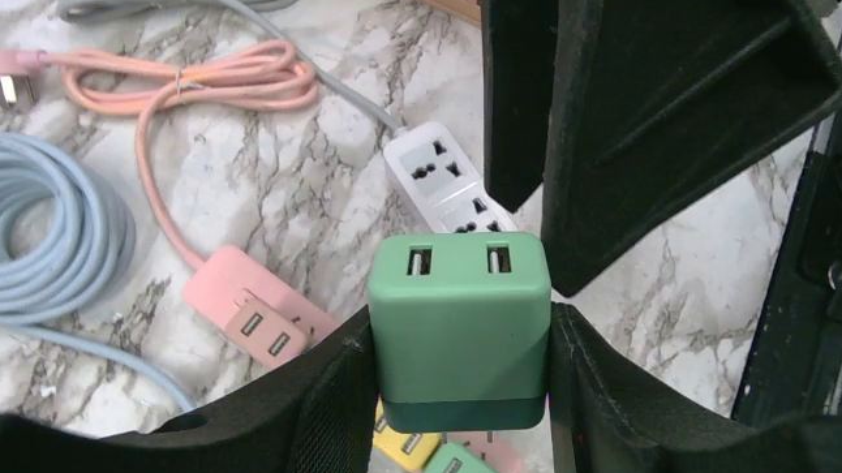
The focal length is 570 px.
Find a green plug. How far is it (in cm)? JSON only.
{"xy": [459, 284], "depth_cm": 12.0}
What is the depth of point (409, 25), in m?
0.45
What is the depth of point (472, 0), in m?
0.43
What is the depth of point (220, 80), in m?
0.39
